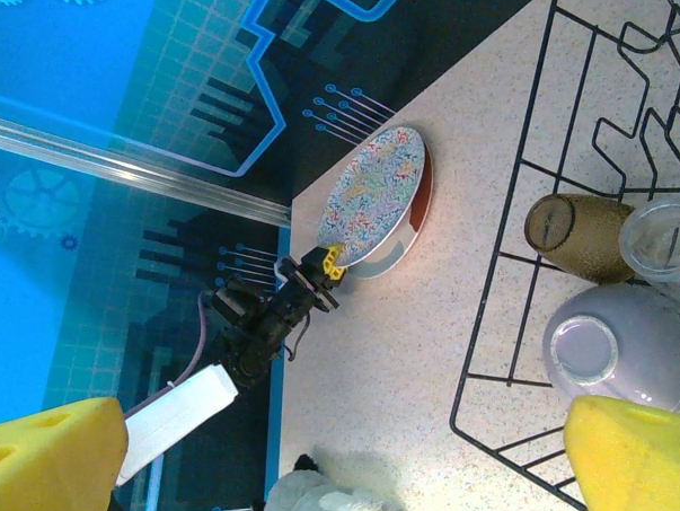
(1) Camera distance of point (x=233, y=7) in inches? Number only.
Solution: 23.1
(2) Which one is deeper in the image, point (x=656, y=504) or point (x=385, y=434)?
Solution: point (x=385, y=434)
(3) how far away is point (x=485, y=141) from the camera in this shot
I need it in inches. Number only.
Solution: 22.7
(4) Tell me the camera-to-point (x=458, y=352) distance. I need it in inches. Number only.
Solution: 21.2
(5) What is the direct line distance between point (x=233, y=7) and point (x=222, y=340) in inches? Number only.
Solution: 18.0
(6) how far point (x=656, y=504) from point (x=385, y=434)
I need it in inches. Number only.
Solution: 23.0
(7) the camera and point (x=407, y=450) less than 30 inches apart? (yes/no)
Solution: yes
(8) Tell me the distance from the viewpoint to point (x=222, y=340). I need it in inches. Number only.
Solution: 24.8
